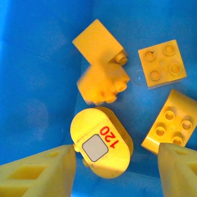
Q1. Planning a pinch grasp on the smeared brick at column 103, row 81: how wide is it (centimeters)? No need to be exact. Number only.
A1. 3

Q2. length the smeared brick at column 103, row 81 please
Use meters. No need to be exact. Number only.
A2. 0.05

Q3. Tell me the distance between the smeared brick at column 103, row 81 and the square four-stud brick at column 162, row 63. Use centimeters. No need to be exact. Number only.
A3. 5

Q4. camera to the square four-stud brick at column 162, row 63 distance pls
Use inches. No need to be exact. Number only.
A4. 6

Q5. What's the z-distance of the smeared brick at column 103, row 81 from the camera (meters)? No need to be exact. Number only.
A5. 0.15

